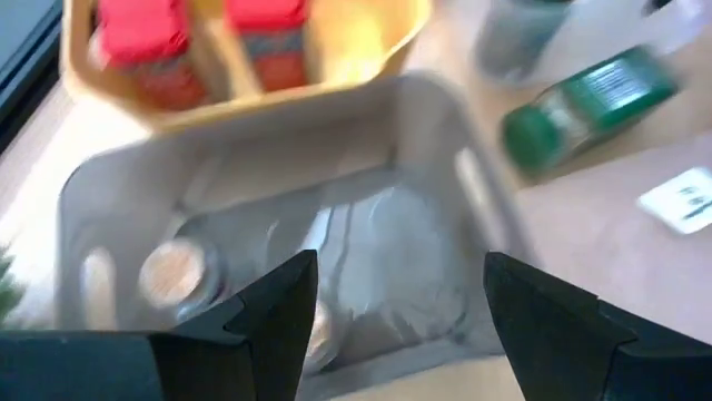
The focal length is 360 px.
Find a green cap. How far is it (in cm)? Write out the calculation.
Position in the image: (532, 138)
Endpoints: (515, 110), (547, 166)
Span in the image = sqrt((547 - 515)**2 + (166 - 110)**2) = 64 px
Real span ~ 4.0 cm
Distance from the camera = focal length * real span / span in the image = 360 * 4.0 / 64 = 22.5 cm
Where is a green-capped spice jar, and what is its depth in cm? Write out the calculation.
Position in the image: (602, 99)
Endpoints: (571, 77), (602, 139)
Span in the image = sqrt((602 - 571)**2 + (139 - 77)**2) = 69 px
Real span ~ 4.3 cm
Distance from the camera = focal length * real span / span in the image = 360 * 4.3 / 69 = 22.4 cm
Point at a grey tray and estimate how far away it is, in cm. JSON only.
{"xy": [349, 174], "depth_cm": 25.3}
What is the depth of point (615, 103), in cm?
21.9
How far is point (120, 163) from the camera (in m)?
0.186
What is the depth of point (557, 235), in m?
0.229
